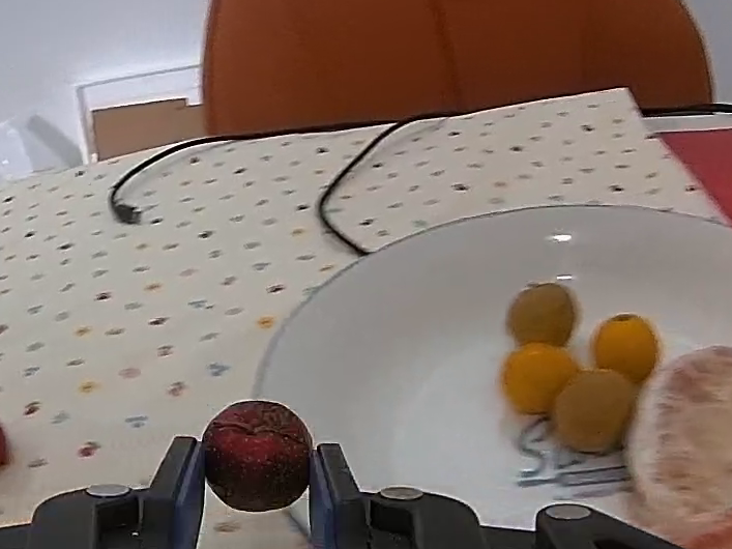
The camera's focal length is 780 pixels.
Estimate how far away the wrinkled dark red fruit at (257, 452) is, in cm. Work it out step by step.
Real size ≈ 1.9 cm
Edges: (257, 401), (257, 511)
Size in the image = 511 - 401 = 110 px
Distance from the camera = focal length * real size / size in the image = 780 * 1.9 / 110 = 13.5 cm
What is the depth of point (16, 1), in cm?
171.7
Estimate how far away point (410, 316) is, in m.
0.284
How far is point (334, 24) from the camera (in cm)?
62.9
